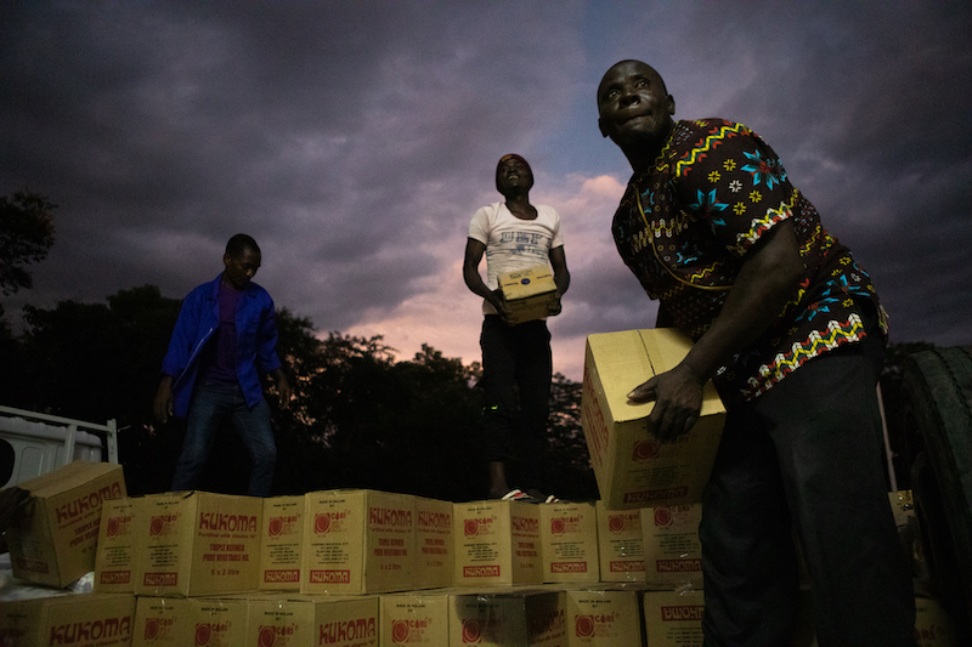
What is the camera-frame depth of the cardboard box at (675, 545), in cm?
252.3
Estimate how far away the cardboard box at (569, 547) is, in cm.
284.8
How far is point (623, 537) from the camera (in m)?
2.727
